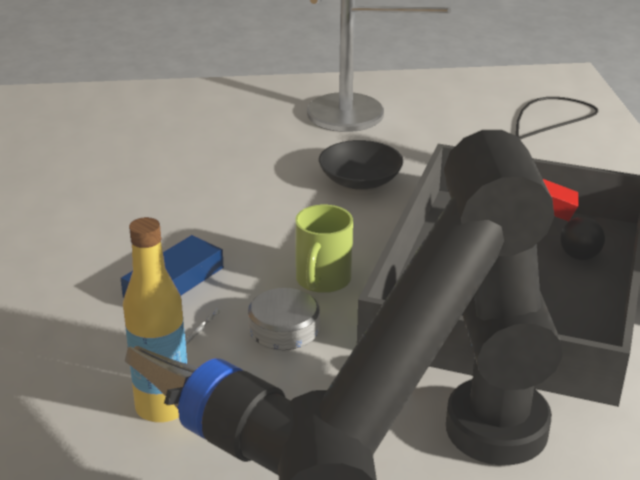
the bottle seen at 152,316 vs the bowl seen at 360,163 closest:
the bottle
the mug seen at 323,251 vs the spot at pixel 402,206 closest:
the mug seen at 323,251
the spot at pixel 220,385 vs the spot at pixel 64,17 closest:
the spot at pixel 220,385
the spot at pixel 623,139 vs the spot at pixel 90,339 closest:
the spot at pixel 90,339
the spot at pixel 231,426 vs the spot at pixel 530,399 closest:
the spot at pixel 231,426
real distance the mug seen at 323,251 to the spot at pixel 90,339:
1.0 ft
